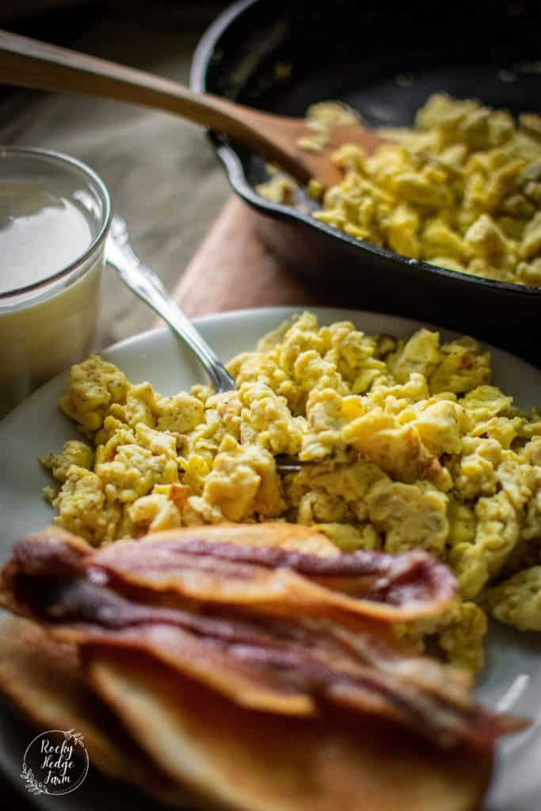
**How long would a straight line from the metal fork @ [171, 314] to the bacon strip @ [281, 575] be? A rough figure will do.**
18 cm

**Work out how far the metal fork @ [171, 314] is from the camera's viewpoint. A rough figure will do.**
53 cm

